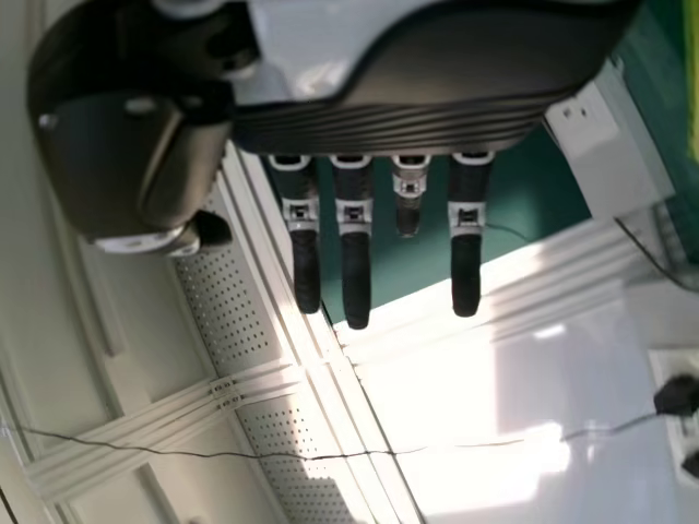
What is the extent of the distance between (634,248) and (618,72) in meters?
0.227

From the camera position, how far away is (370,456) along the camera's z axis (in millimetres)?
711

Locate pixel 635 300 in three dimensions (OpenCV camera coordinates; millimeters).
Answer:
(328, 48, 455)

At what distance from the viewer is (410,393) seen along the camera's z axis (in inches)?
26.45

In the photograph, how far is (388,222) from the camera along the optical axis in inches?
25.01

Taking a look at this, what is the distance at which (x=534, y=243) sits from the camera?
21.15 inches

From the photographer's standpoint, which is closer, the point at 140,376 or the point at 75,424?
the point at 75,424

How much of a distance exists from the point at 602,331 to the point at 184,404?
2.609 feet

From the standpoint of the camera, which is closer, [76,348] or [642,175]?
[642,175]

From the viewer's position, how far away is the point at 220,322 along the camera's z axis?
2.858 ft

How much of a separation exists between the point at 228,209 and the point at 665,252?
0.738 metres

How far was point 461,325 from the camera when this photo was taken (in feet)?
2.001

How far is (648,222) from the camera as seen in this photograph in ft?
1.412

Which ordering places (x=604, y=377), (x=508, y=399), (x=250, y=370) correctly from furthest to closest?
(x=250, y=370)
(x=508, y=399)
(x=604, y=377)

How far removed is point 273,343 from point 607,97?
27.50 inches

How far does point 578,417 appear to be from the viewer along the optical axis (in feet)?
1.760

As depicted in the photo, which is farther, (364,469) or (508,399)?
(364,469)

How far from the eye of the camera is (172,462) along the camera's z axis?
72.2cm

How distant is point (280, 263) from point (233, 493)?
0.530m

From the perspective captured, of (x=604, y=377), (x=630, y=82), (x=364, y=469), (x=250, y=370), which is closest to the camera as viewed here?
(x=630, y=82)

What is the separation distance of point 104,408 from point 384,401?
1.765 feet

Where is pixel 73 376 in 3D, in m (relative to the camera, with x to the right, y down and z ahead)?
(-0.562, 0.214, 0.638)

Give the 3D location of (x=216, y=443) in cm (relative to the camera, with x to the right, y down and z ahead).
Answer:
(-34.5, 40.1, 82.4)
